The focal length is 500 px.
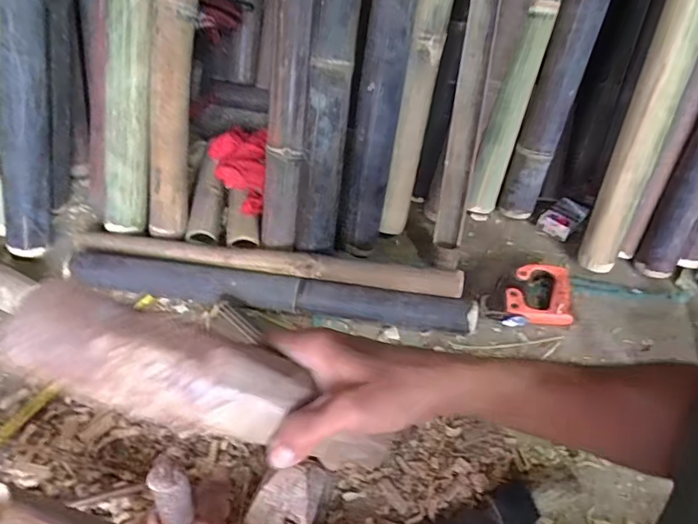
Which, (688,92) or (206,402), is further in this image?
(688,92)

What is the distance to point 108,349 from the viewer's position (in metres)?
0.31

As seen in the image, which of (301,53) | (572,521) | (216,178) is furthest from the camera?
(216,178)

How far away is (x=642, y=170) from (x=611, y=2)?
0.863 ft

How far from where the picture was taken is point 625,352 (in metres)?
0.77

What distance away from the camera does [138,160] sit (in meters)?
0.84

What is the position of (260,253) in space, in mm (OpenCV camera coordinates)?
(-142, -14, 811)

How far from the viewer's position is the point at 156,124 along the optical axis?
800 mm

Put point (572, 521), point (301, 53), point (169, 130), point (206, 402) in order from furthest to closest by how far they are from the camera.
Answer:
point (169, 130) → point (301, 53) → point (572, 521) → point (206, 402)

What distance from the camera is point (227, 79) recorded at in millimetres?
1235

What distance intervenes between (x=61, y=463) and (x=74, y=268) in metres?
0.30

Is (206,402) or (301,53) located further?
(301,53)

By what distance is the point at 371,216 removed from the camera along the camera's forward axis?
854mm

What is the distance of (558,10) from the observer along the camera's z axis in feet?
2.52

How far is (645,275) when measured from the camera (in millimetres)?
856

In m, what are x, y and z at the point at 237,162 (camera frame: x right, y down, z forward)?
(-0.204, -0.182, 0.916)

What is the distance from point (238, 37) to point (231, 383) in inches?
40.93

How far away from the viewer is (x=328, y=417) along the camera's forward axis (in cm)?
30.7

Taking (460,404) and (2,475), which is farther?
(2,475)

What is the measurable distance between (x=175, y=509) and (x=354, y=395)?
0.17 m

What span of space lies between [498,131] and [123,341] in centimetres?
75.5

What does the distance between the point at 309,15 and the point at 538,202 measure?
55.6 centimetres

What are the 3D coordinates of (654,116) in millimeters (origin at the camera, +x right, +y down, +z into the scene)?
(457, -218, 752)
